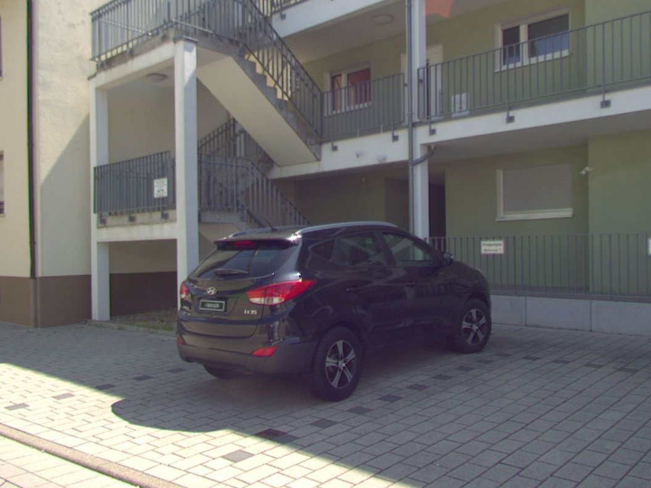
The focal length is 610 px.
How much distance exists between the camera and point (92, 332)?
406 inches

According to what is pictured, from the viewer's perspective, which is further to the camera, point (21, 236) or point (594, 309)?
point (21, 236)

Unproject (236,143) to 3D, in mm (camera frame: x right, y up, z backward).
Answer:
(-2144, 2339, -14604)

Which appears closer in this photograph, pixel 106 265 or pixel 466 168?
pixel 106 265

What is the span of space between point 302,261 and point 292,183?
11078mm

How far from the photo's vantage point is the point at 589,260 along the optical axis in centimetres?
1147

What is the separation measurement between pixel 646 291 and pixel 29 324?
1080cm

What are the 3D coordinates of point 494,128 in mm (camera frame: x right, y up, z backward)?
(2827, 1874, -10413)

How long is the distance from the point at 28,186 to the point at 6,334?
9.88ft

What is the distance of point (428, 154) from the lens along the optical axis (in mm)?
11292

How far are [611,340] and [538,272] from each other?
4.07 m

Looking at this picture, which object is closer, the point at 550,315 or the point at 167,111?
the point at 550,315

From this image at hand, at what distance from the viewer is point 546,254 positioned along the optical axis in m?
12.0

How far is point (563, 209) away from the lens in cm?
1199

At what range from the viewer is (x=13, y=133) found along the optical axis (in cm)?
1239

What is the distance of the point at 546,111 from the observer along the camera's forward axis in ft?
31.6

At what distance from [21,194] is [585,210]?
1092cm

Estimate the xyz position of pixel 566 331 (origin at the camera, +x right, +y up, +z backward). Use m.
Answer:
(3.38, -1.20, -8.80)

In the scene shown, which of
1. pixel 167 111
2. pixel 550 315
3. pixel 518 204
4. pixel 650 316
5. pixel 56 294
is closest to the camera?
pixel 650 316

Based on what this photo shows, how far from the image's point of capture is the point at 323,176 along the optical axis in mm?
15807

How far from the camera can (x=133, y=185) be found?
42.9ft

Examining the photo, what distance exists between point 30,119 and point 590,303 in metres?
10.4

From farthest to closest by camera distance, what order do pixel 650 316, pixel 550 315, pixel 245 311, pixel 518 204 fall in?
pixel 518 204
pixel 550 315
pixel 650 316
pixel 245 311
